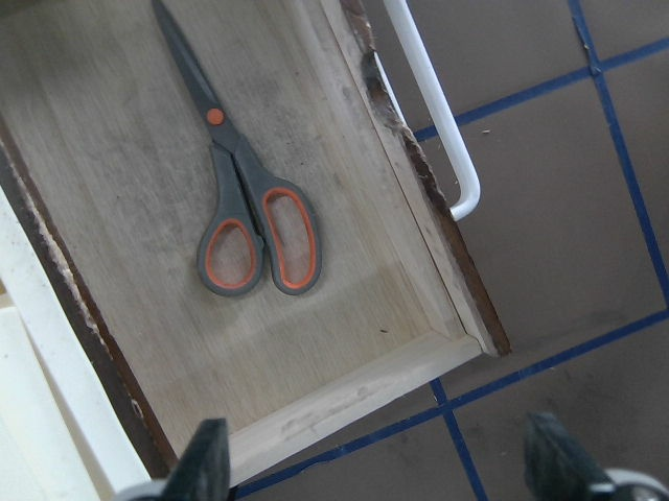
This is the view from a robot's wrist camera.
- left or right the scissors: left
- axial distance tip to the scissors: 143 mm
